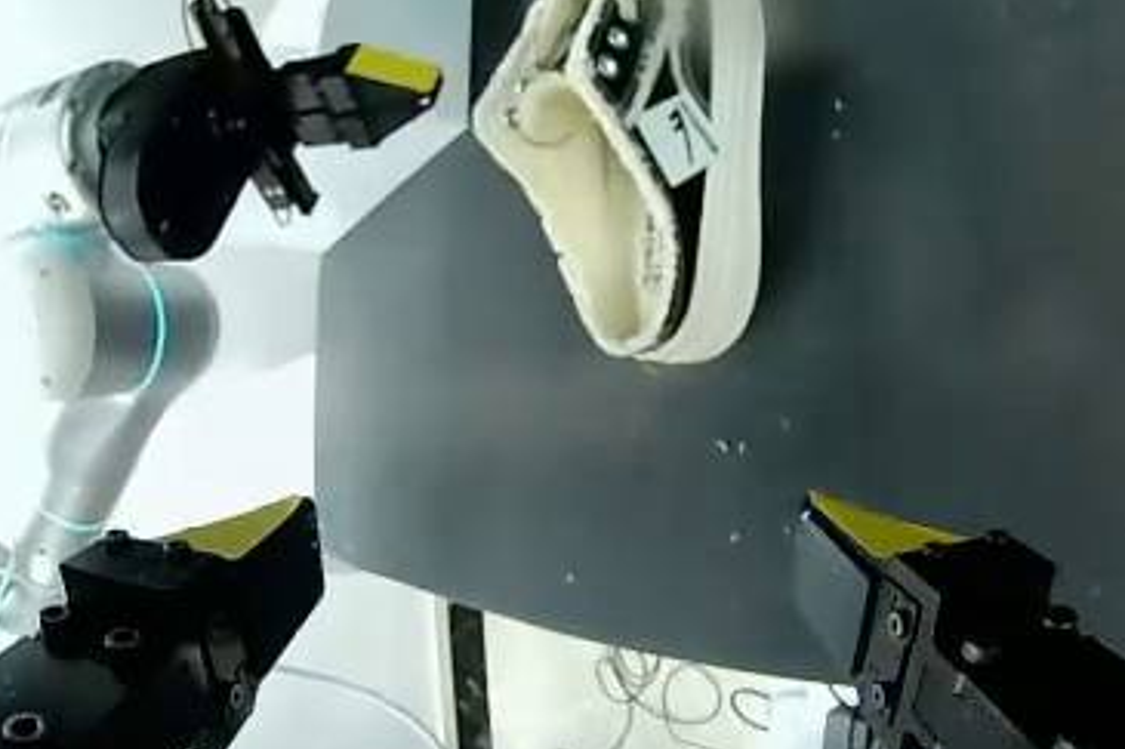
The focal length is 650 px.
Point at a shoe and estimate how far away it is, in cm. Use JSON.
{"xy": [624, 103], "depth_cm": 26.7}
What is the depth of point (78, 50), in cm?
131.5
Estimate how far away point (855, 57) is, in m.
0.259
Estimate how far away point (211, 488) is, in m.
1.372
